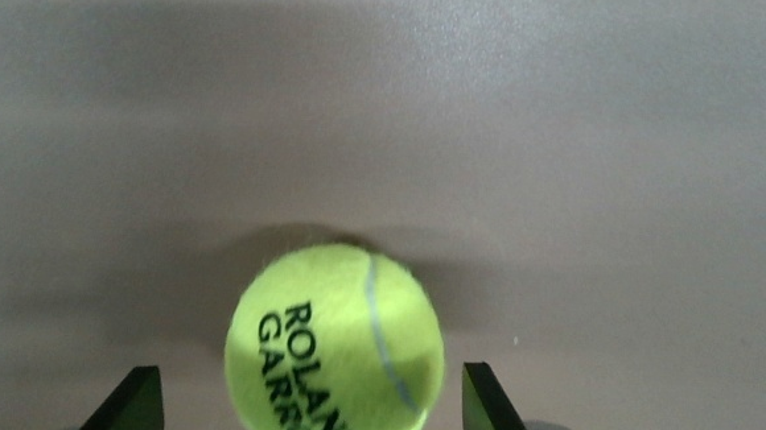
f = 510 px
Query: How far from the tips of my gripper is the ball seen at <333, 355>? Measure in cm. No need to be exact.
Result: 4 cm
